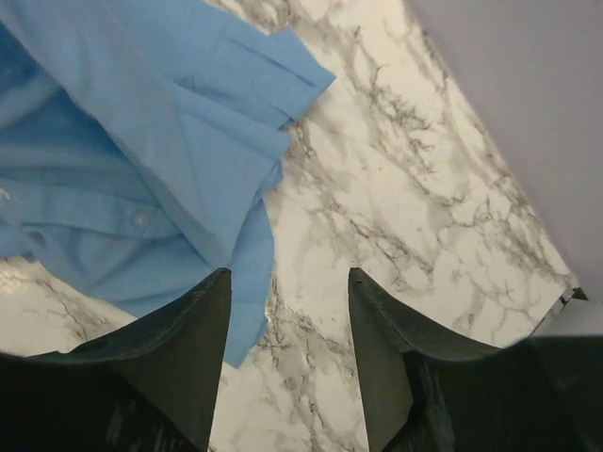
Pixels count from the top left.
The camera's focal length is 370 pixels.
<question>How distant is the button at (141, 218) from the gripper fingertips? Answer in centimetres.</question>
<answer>22.5 centimetres</answer>
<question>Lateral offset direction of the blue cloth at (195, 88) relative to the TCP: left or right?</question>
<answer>left</answer>
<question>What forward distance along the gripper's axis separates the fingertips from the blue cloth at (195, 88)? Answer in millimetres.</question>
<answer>267 millimetres</answer>
